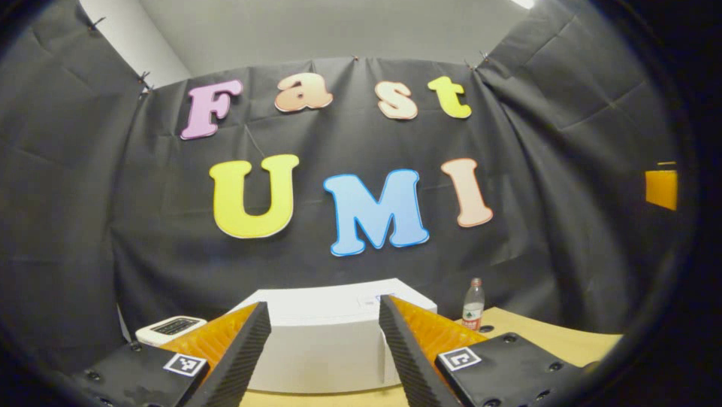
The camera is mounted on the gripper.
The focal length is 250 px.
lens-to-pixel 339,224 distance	83.2 cm.
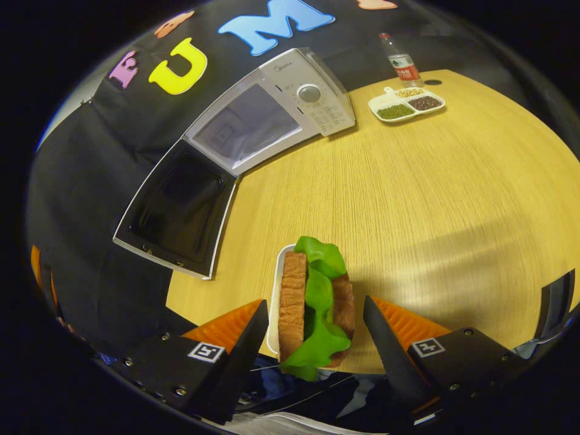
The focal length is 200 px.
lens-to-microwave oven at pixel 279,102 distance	33.9 cm.
